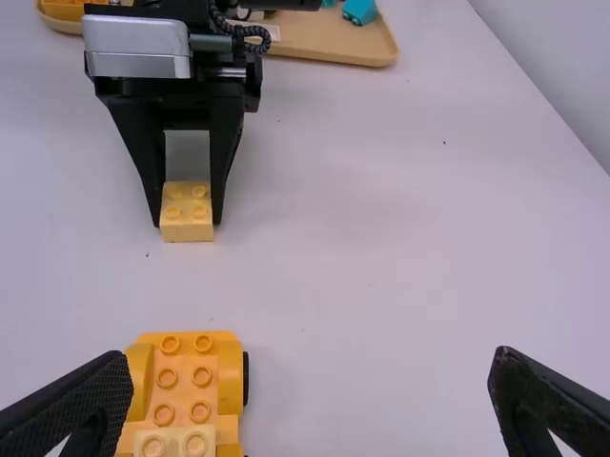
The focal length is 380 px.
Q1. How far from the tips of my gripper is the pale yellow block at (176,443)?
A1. 8.8 cm

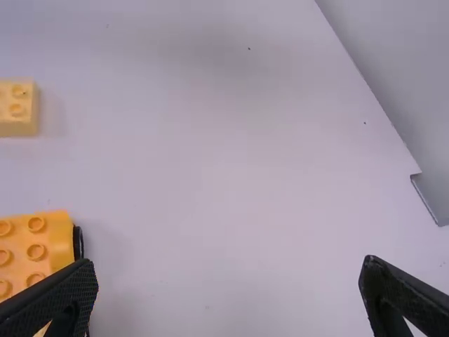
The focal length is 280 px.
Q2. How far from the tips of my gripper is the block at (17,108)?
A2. 18.9 cm

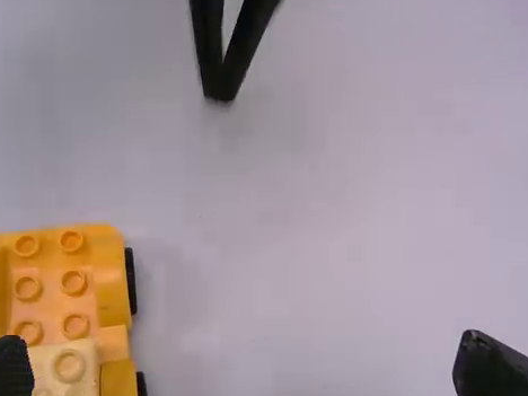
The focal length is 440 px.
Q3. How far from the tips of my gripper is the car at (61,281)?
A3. 9.0 cm

